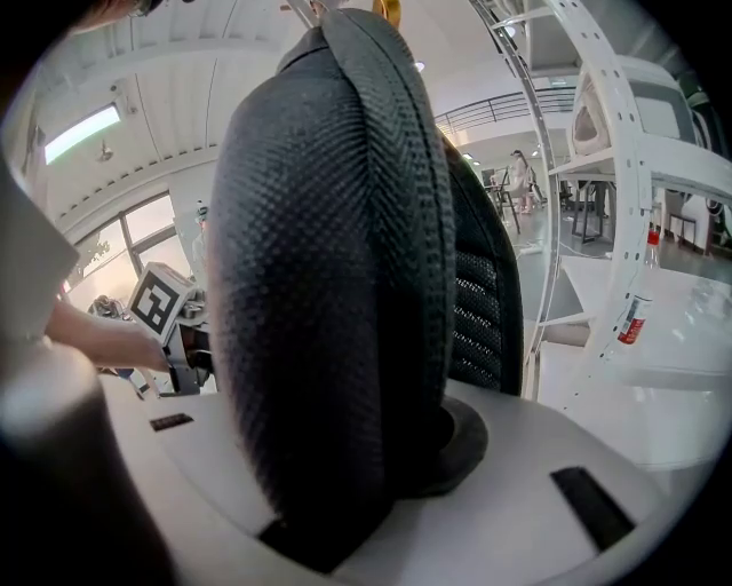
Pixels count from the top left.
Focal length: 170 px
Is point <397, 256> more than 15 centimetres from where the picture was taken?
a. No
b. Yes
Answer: a. No
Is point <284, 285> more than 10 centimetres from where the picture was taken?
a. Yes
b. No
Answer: b. No
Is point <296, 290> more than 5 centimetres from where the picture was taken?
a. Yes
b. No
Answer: a. Yes
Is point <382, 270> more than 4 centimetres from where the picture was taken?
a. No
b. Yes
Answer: b. Yes
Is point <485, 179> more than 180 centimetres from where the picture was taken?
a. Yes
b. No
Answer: a. Yes
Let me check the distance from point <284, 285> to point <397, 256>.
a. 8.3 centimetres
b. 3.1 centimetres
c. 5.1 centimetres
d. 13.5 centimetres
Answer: c. 5.1 centimetres
